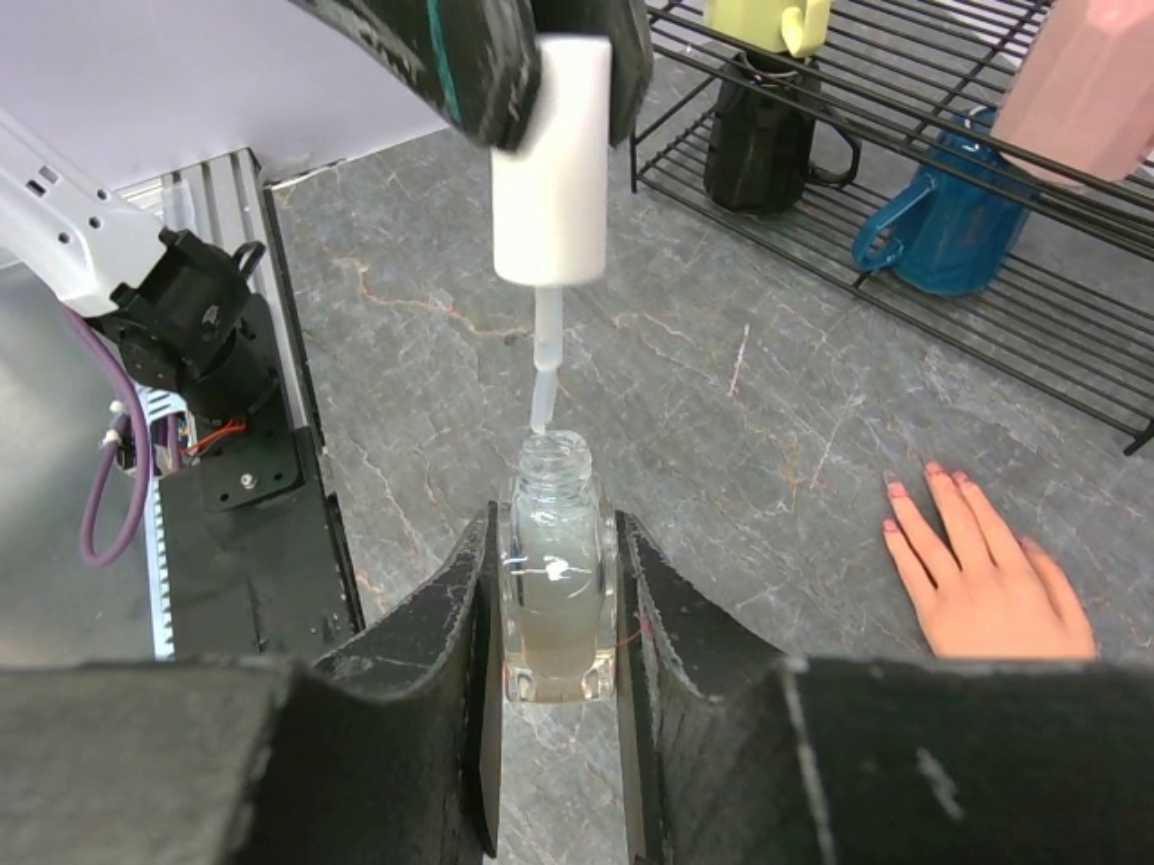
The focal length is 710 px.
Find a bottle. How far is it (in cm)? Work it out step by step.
Location: (554, 518)
Endpoints: (557, 431), (557, 701)
Span in pixels = 701 - 431 = 270 px
True span ~ 5.0 cm
Depth = focal length * true span / span in pixels = 710 * 5.0 / 270 = 13.1 cm
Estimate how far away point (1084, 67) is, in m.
0.35
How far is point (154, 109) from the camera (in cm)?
65.6
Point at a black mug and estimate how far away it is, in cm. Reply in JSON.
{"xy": [760, 170], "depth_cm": 54.7}
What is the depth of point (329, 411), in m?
0.54
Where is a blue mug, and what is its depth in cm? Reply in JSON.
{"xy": [956, 229], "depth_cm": 47.6}
